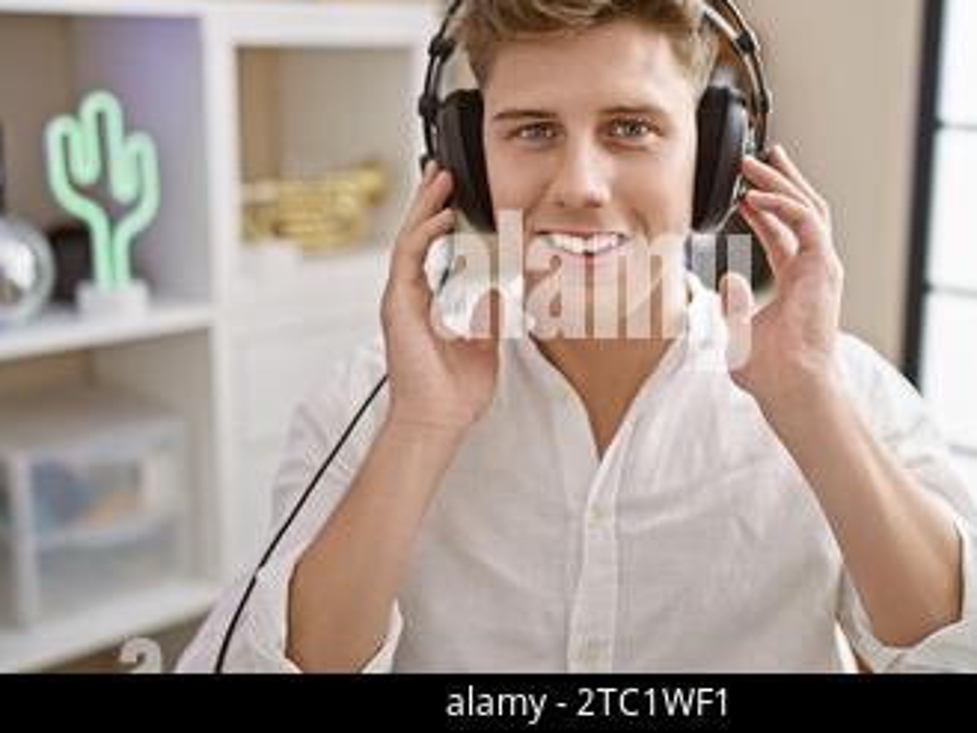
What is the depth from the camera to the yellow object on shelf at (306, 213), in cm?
142.7
